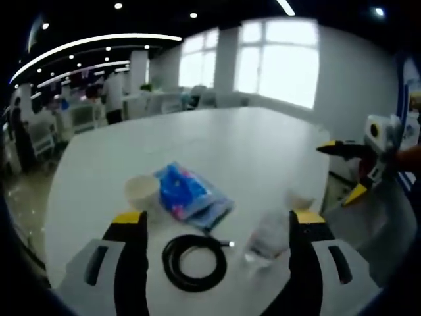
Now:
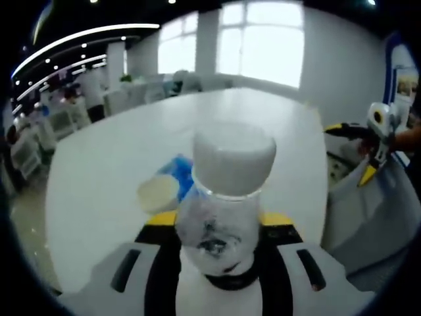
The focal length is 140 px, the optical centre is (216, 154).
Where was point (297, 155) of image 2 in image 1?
[294, 176]
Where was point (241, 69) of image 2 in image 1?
[258, 88]
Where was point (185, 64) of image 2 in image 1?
[204, 80]
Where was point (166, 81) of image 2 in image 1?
[184, 95]
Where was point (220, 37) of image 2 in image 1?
[240, 55]
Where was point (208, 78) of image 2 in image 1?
[225, 95]
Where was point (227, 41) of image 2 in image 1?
[246, 59]
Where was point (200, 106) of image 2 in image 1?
[210, 121]
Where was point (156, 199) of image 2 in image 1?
[138, 193]
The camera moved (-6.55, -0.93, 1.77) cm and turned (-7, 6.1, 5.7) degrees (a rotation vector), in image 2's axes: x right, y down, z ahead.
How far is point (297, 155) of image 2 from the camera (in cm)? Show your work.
In image 1: (294, 176)
Lens distortion: too large to triangulate
Estimated depth ≈ 45.9 cm
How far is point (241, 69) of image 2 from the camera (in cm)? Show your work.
In image 1: (258, 88)
Lens distortion: too large to triangulate
Estimated depth ≈ 234.6 cm
